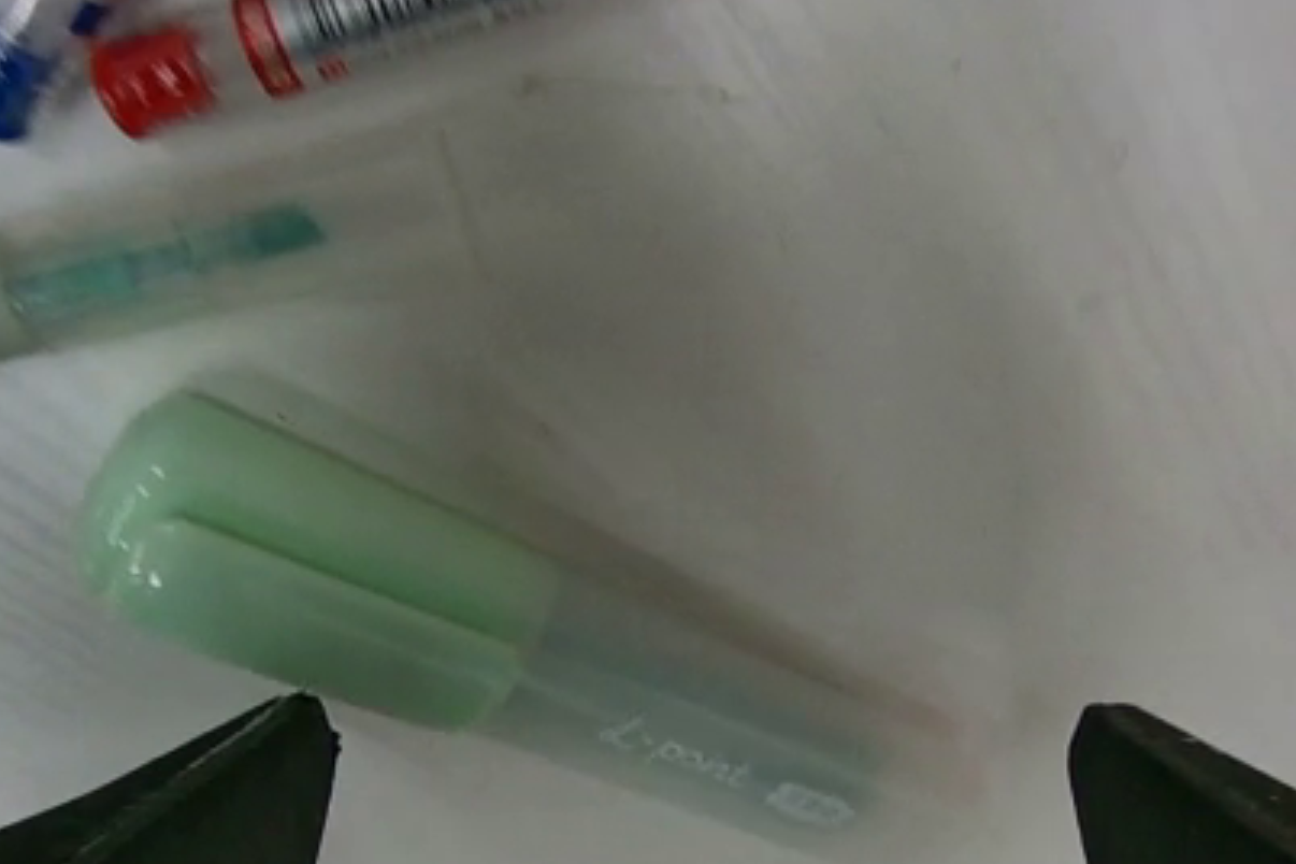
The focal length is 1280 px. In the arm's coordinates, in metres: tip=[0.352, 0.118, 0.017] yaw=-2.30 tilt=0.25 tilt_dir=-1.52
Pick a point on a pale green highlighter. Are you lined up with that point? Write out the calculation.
Pale green highlighter: at (285, 559)
Going straight down, the gripper lands at: (681, 676)
Error right in the image ≈ -0.040 m
Error up in the image ≈ 0.031 m
Image right, in the arm's axes = (cos(yaw), sin(yaw)) = (cos(-2.30), sin(-2.30)) = (-0.666, -0.746)
Image up, in the arm's axes = (-sin(yaw), cos(yaw)) = (0.746, -0.666)
Move = error right × image right + error up × image up = -0.040 × (-0.666, -0.746) + 0.031 × (0.746, -0.666) = (0.050, 0.009) m
Goal = tip + move = (0.352, 0.118) + (0.050, 0.009) = (0.402, 0.127) m
Distance to move = √(0.050² + 0.009²) = 0.051 m
Lined up (within 0.02 m)? 0.051 ≥ 0.02, so no
